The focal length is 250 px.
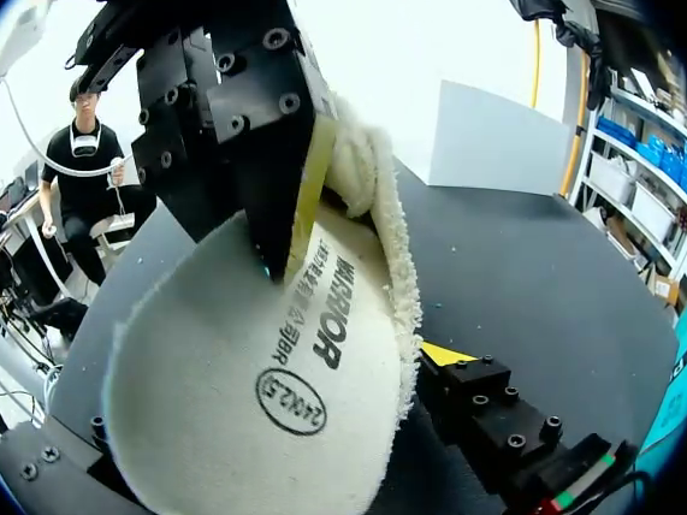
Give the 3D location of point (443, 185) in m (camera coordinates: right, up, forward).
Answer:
(0.134, 0.095, 0.313)

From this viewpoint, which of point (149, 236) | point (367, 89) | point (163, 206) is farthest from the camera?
point (367, 89)

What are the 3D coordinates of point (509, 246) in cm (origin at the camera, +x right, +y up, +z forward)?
(16.4, 1.1, 21.3)

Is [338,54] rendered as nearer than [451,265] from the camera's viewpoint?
No

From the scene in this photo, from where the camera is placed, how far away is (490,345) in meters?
0.130

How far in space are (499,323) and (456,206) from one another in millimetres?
163

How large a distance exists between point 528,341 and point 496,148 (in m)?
0.271

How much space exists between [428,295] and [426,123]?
238mm

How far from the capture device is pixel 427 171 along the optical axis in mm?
307

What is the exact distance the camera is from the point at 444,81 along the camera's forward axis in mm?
225

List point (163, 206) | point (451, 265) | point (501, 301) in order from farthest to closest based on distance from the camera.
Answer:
1. point (163, 206)
2. point (451, 265)
3. point (501, 301)

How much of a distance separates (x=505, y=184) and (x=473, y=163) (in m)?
0.080

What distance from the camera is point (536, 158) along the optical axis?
295 mm

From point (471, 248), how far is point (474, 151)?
16.5cm

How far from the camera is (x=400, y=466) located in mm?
81

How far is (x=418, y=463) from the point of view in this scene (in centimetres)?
8.1

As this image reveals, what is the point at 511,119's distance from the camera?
255 millimetres

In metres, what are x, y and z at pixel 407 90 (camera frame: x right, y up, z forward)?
(0.099, 0.249, 0.314)

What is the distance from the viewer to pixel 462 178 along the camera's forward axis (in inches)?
12.13

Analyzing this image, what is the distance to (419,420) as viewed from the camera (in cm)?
10.0

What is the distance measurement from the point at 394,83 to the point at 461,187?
0.215 meters

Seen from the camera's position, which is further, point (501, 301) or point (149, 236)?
point (149, 236)

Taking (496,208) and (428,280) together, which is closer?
(428,280)
